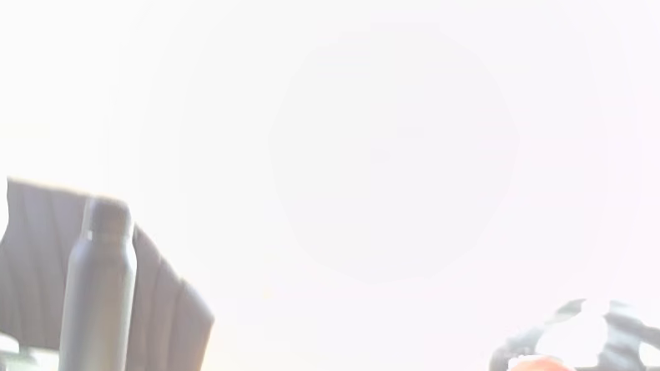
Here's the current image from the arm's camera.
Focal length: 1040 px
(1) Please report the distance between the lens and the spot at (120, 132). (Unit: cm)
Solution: 149.4
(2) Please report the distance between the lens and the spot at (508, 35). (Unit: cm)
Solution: 145.6
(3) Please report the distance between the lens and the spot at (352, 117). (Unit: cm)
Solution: 148.3
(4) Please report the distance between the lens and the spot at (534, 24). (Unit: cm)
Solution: 145.1
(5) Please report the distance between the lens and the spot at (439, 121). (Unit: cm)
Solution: 147.0
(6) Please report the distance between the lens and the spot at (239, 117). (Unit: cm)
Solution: 149.3
